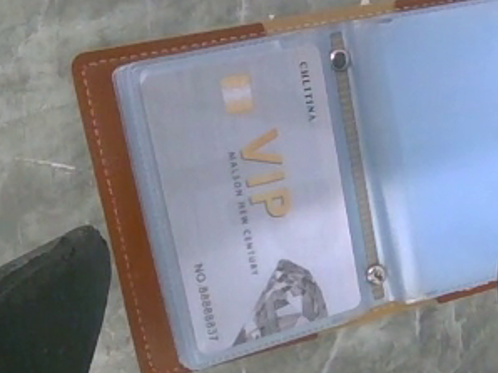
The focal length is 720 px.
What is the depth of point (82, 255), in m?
0.13
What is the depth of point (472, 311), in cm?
26.1
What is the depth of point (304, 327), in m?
0.23
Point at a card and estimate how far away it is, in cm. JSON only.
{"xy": [241, 111], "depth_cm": 21.4}
